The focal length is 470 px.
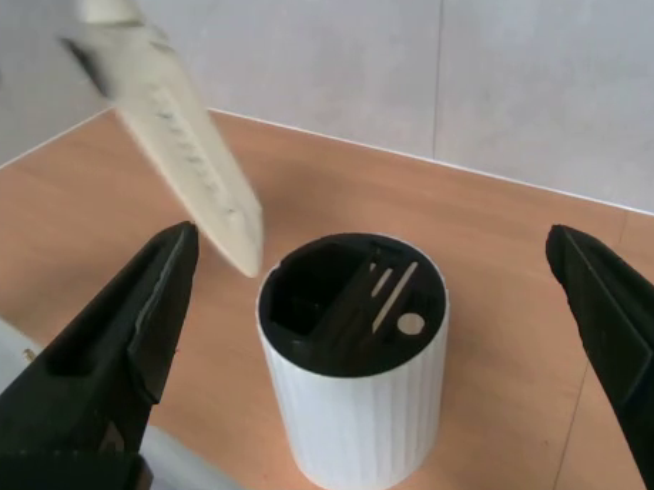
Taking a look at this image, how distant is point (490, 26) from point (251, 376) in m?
0.554

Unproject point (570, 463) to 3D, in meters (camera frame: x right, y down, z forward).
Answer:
(0.237, 0.213, 0.440)

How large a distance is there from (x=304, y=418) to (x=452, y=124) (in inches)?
21.73

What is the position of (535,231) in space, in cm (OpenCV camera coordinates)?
(31.5, -2.0, 69.4)

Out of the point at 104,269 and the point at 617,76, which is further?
the point at 104,269

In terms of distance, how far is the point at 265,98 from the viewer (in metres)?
0.942

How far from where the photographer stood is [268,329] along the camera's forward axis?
0.361 meters

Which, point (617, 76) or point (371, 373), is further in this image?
point (617, 76)

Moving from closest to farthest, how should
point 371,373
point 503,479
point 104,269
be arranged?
1. point 371,373
2. point 503,479
3. point 104,269

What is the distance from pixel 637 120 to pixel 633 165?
0.068 metres

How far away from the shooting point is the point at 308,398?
343mm

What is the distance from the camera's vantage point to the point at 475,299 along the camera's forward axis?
1.992 feet

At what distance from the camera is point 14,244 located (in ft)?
2.730

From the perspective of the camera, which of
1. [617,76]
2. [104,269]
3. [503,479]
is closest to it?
[503,479]

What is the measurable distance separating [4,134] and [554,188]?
1.035m

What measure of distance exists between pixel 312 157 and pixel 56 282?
486 millimetres

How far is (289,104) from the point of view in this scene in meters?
0.916

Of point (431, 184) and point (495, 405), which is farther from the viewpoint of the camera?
point (431, 184)

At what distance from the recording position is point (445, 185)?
804 mm

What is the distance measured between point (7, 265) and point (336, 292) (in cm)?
66.6

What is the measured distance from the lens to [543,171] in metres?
0.708

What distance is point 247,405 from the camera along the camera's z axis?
0.529 metres

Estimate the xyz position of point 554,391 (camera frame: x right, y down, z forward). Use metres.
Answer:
(0.249, 0.160, 0.498)
